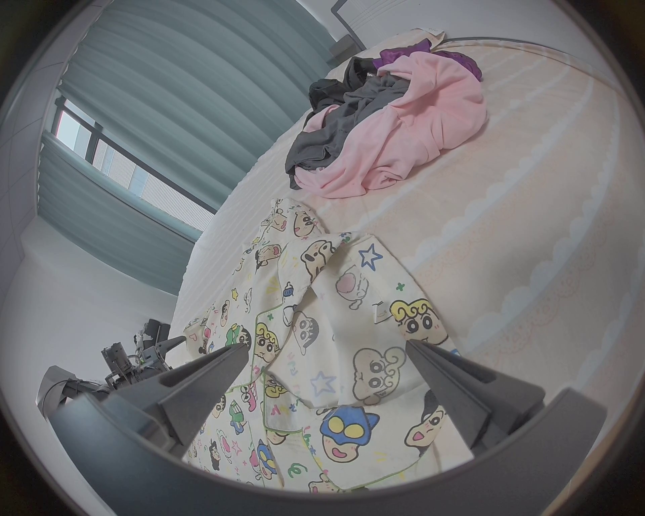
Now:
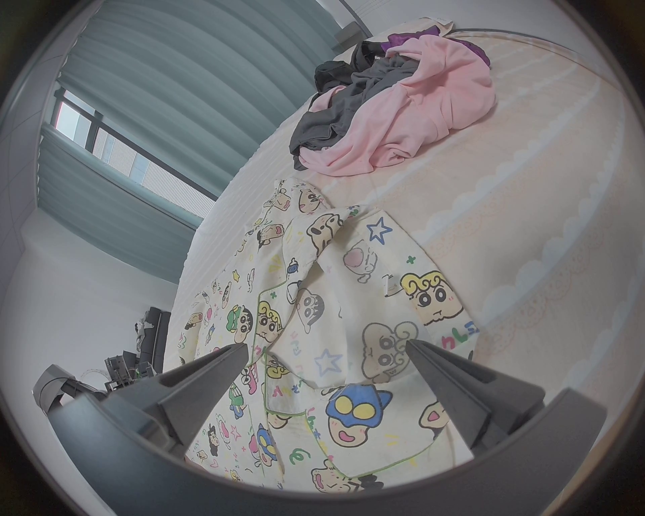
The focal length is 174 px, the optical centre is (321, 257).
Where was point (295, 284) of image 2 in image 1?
[291, 308]
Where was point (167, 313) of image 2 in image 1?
[166, 326]
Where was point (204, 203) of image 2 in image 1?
[203, 215]
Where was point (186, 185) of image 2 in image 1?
[185, 198]
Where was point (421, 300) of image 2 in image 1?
[409, 327]
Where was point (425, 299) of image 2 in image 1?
[413, 326]
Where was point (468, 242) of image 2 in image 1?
[455, 269]
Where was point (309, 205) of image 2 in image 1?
[303, 229]
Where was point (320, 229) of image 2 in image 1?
[314, 256]
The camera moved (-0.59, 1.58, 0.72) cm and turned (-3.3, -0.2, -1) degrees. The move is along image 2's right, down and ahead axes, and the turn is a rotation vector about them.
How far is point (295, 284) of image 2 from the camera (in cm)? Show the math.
In image 1: (291, 308)
Lens distortion: small
Corrected for the turn = (291, 308) rotated by (3.3, 0.2, 1) degrees = (291, 297)
Parallax in y = 297 − 284 = 13 px
Pixels from centre = 297 − 257 = 40 px
Depth = (focal length × move down − pixels from centre × move ahead) ÷ parallax = (174 × 1.58 − 40 × 0.72) ÷ 13 = (274.92 − 28.8) ÷ 13 = 246.12 ÷ 13 = 18.9 cm
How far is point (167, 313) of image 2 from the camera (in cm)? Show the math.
In image 1: (166, 326)
Lens distortion: too large to triangulate
Depth ≈ 173.7 cm
